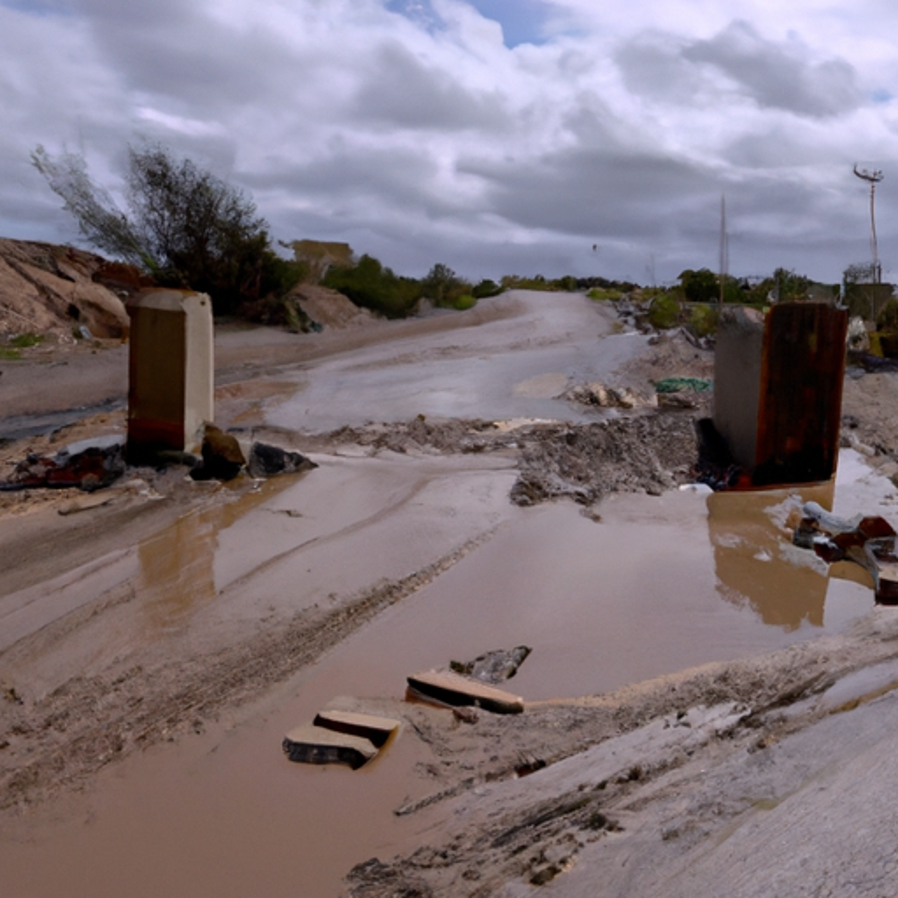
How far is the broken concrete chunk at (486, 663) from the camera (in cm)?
414.1
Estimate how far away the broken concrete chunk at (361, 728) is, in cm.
339.3
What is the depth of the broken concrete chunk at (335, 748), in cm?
324.8
